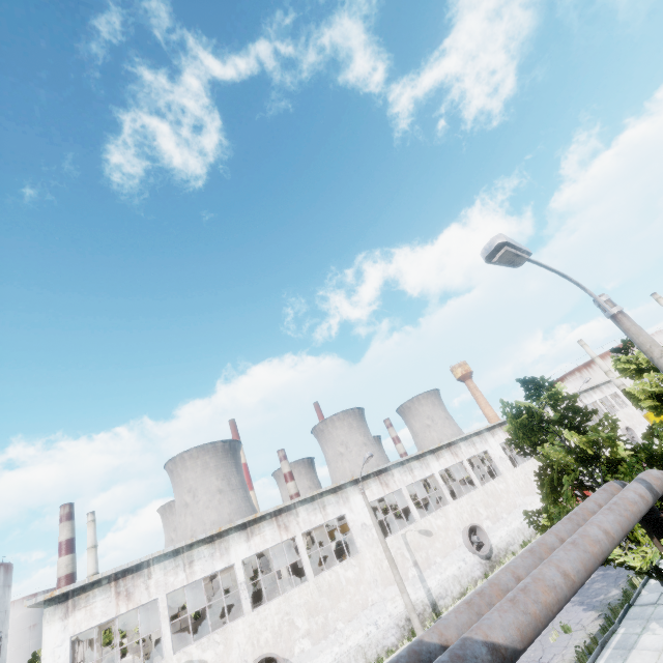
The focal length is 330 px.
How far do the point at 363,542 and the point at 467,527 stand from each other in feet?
30.9

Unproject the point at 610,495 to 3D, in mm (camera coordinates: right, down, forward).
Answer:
(7744, 4555, 9195)

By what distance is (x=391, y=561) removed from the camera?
1912cm

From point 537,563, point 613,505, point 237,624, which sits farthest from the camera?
point 237,624

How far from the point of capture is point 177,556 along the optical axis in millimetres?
18984

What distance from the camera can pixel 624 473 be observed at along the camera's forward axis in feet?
34.8

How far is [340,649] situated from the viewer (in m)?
19.4

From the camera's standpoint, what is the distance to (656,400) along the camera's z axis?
2000cm

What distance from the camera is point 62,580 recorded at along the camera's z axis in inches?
3004

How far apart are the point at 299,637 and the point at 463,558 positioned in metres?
13.9

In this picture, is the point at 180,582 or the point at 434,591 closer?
the point at 180,582

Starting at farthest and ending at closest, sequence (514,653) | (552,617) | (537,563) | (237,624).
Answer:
1. (237,624)
2. (537,563)
3. (552,617)
4. (514,653)

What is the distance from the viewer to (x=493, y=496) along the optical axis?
101 ft

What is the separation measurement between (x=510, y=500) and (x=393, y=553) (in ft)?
47.0

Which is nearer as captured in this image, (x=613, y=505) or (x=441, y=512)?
(x=613, y=505)

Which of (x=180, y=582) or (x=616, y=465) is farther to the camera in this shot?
(x=180, y=582)

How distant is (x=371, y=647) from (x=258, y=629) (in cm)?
712

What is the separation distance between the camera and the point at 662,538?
9.34 meters

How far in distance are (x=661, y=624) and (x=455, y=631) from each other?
13577 mm

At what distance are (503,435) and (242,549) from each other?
29173 mm

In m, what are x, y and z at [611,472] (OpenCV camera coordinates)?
(10.01, 5.05, 11.84)

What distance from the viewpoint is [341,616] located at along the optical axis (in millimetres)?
20375

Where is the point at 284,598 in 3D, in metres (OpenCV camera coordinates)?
(-2.81, 15.93, 19.80)
